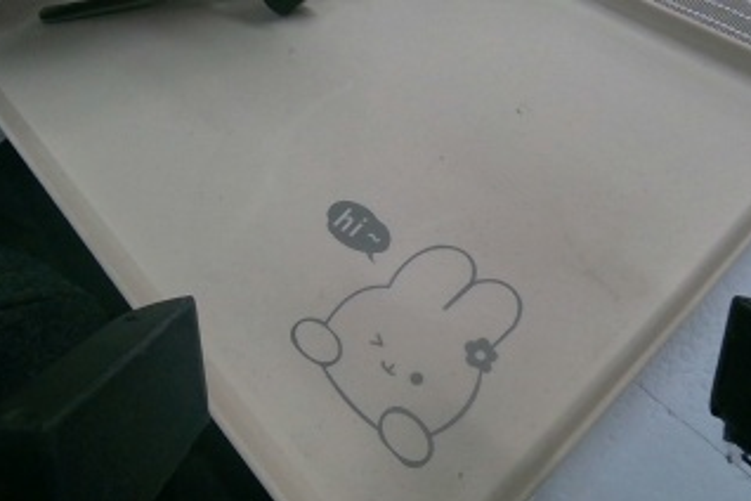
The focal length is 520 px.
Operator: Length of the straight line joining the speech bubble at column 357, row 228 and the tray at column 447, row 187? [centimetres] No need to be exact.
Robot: Looks like 4 centimetres.
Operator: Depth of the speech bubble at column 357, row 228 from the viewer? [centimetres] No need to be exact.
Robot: Maybe 21 centimetres.
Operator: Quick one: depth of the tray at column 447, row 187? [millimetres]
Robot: About 216 millimetres from the camera.
